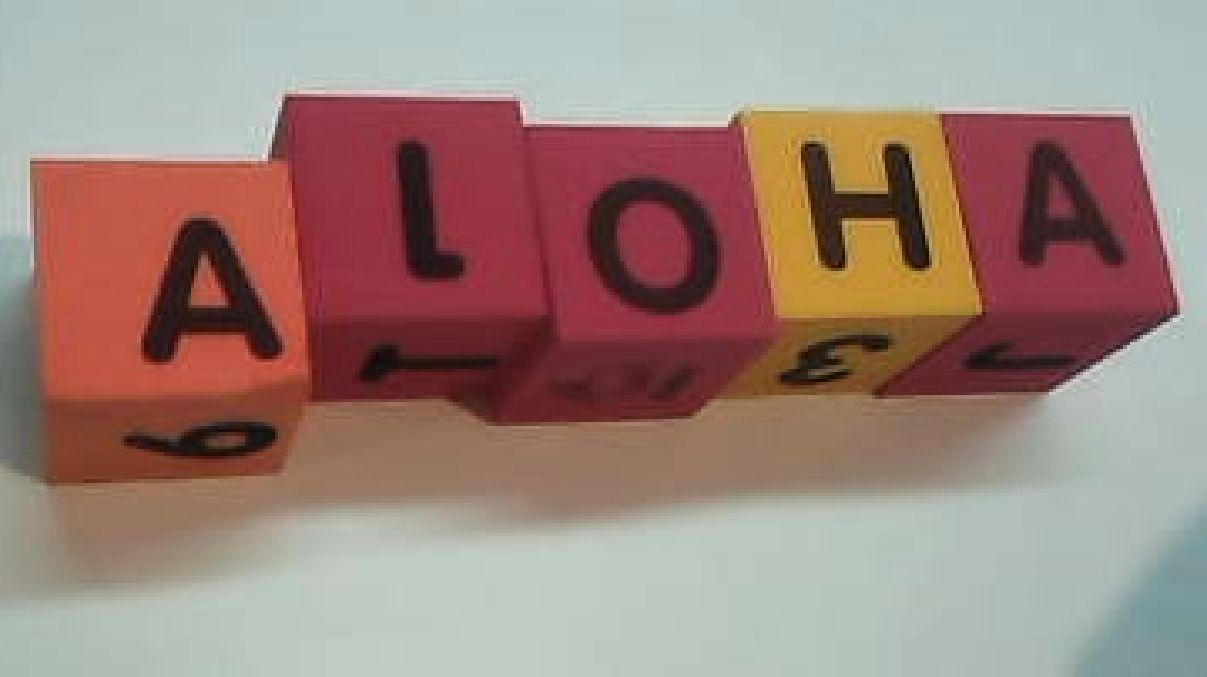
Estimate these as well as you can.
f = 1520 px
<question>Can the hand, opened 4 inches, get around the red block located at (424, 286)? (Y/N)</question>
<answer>Y</answer>
